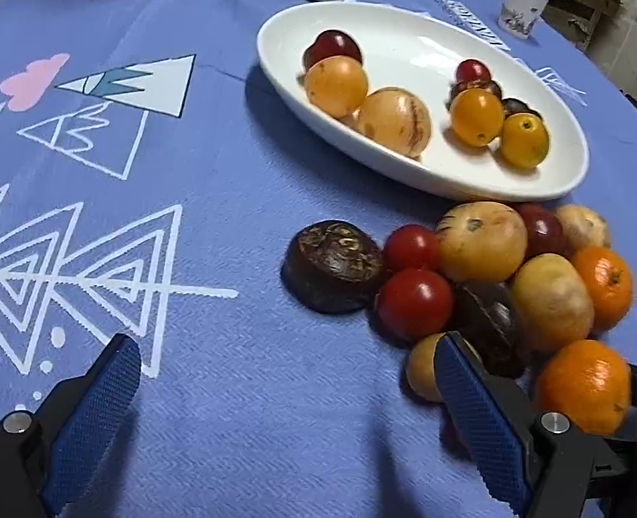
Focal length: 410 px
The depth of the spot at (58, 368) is one hundred thirty-four millimetres.
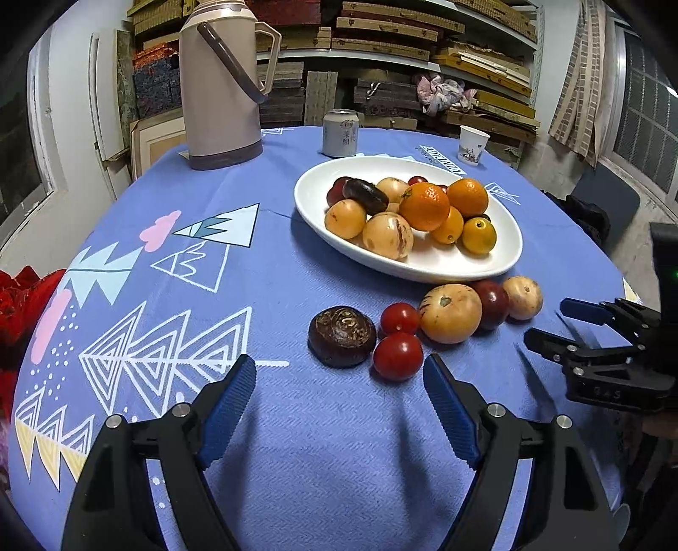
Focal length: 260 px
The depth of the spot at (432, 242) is two hundred fifty-two millimetres.
